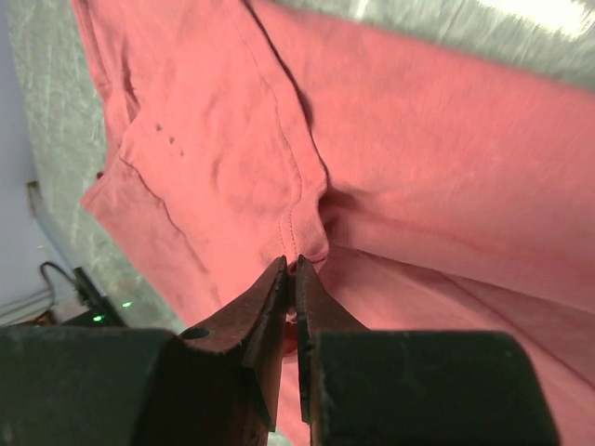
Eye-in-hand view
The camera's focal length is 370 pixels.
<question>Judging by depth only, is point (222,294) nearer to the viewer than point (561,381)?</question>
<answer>no</answer>
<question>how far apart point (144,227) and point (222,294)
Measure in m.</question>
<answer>around 0.105m</answer>
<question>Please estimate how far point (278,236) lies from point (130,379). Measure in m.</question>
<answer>around 0.162m</answer>
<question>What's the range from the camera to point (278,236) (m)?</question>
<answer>around 0.193m</answer>
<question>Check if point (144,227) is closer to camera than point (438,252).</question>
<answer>no</answer>
